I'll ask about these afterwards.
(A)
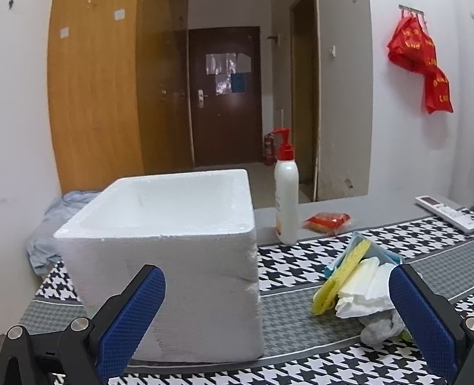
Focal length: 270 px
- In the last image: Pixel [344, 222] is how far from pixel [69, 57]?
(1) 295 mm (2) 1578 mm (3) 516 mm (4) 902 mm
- (2) 1578 mm
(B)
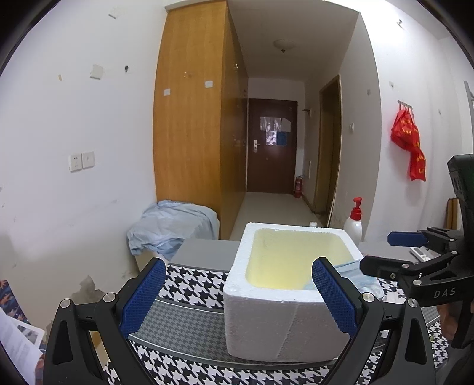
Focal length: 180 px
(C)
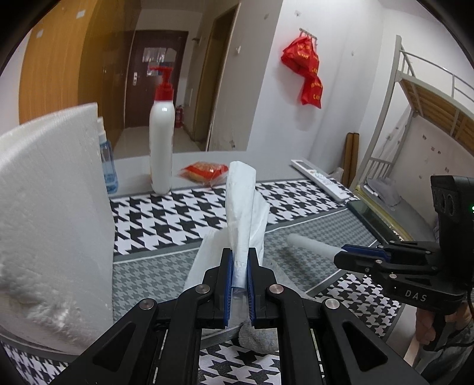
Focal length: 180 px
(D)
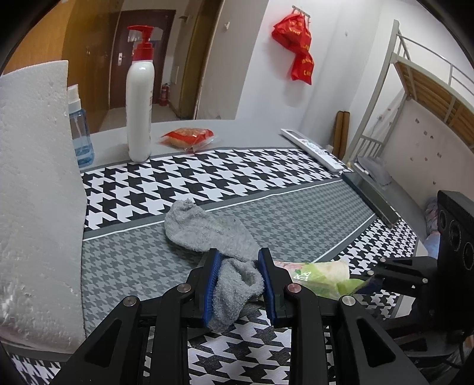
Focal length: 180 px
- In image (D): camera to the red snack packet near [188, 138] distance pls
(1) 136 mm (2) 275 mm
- (2) 275 mm
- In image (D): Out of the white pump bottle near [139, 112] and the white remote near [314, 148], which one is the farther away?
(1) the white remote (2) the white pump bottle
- (1) the white remote
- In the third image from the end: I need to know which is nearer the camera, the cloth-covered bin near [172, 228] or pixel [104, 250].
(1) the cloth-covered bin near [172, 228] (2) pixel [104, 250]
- (2) pixel [104, 250]
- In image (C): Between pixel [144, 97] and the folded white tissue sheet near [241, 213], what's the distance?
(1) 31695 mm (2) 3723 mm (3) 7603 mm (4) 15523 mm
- (2) 3723 mm
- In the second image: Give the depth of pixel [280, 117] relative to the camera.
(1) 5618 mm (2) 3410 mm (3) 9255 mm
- (2) 3410 mm
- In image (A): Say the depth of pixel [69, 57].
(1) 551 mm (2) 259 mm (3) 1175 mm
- (3) 1175 mm
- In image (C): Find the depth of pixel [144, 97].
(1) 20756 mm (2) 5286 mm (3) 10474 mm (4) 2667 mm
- (4) 2667 mm
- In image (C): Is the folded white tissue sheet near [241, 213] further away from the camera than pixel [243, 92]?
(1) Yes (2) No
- (2) No
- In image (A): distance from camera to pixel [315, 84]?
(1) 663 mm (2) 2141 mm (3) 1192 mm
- (2) 2141 mm
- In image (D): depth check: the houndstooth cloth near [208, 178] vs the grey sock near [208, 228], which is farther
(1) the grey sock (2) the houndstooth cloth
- (2) the houndstooth cloth
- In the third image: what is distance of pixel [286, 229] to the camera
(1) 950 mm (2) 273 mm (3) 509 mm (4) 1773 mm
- (2) 273 mm
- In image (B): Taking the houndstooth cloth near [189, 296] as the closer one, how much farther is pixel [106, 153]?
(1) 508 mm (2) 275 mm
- (1) 508 mm
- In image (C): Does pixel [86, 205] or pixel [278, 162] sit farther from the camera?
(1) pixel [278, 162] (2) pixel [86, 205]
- (1) pixel [278, 162]
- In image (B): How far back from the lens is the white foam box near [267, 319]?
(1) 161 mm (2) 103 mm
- (1) 161 mm
